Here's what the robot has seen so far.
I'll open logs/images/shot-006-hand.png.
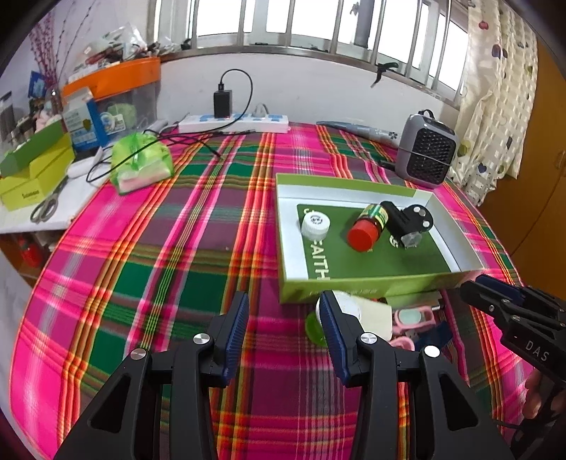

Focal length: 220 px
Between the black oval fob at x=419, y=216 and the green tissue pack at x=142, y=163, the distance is 15.1 in.
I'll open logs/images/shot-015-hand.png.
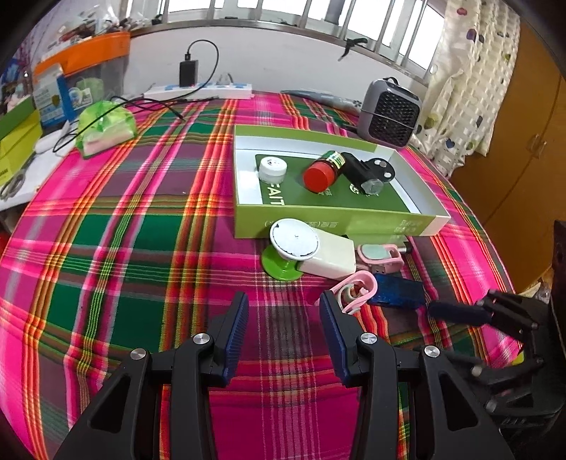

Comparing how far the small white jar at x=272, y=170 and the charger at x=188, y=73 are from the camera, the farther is the charger.
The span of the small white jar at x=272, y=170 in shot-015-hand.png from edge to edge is 1.1 in.
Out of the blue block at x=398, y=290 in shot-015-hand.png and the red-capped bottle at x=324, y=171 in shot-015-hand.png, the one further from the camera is the red-capped bottle.
